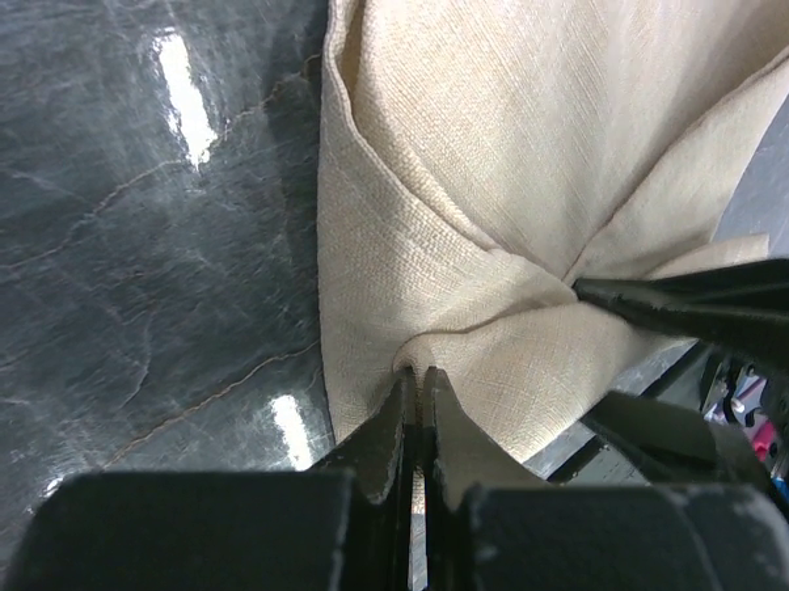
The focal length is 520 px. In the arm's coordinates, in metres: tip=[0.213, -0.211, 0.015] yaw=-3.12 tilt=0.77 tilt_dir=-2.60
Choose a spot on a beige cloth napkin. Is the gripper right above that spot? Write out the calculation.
Beige cloth napkin: at (519, 147)
Spot straight below the gripper: (397, 364)
Offset right in the picture ≈ 0.048 m
Offset up in the picture ≈ 0.058 m
Picture right, in the arm's axes = (cos(yaw), sin(yaw)) = (cos(-3.12), sin(-3.12)) = (-1.000, -0.022)
Picture up, in the arm's axes = (-sin(yaw), cos(yaw)) = (0.022, -1.000)
Move = offset right * picture right + offset up * picture up = 0.048 * (-1.000, -0.022) + 0.058 * (0.022, -1.000) = (-0.047, -0.059) m
New position = tip + move = (0.213, -0.211) + (-0.047, -0.059) = (0.166, -0.270) m
Distance to move = sqrt((-0.047)^2 + (-0.059)^2) = 0.075 m
Lined up (within 0.02 m)? 0.075 >= 0.02, so no
